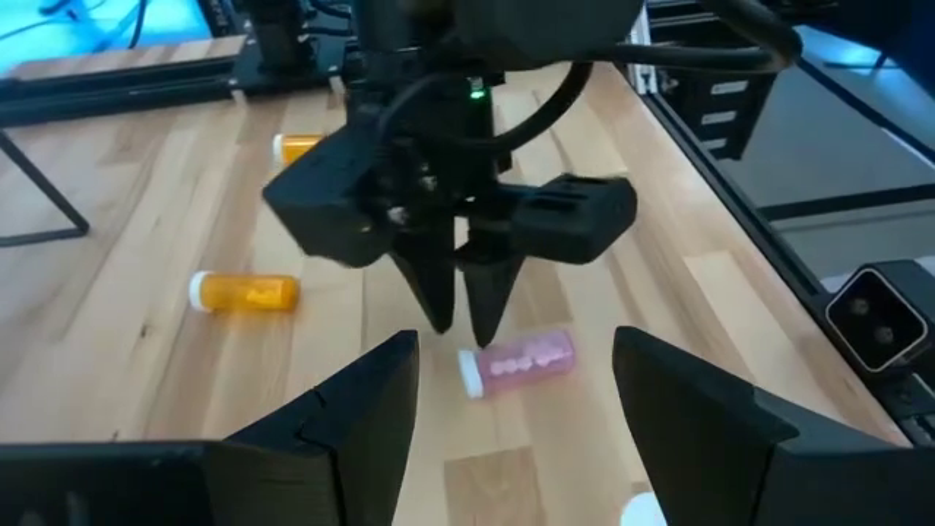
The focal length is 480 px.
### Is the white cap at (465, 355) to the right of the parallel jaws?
No

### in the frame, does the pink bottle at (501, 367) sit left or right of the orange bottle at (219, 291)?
Right

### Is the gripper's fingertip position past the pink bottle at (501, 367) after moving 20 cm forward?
Yes

